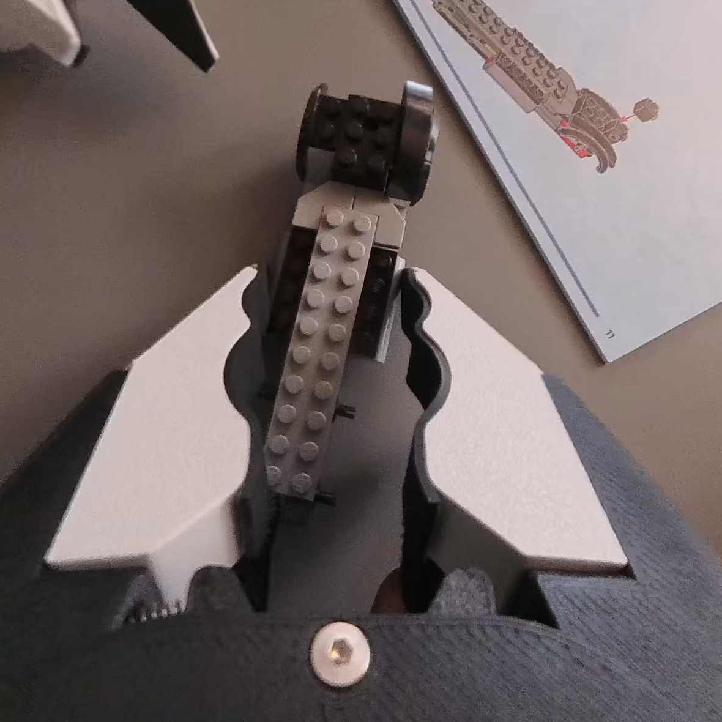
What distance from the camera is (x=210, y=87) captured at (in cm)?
15.6

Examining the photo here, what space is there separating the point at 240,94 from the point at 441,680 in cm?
16.8

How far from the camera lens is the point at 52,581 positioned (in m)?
0.061

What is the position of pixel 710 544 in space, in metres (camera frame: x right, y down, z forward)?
(0.105, 0.054, 0.160)

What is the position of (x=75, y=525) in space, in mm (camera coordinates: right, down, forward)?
(-38, 21, 67)

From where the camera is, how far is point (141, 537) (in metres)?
0.066

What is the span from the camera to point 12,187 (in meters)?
0.147

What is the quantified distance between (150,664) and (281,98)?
0.160 metres

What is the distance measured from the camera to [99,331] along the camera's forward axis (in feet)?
0.480

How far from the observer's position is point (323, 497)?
141 millimetres

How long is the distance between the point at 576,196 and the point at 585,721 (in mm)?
154

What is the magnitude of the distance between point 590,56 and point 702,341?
106mm

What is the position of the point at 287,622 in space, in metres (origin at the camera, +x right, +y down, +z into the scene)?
(-0.008, 0.028, 0.056)

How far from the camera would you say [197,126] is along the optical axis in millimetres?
154

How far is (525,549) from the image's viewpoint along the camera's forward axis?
2.68 inches

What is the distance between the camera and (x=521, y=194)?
0.163 metres
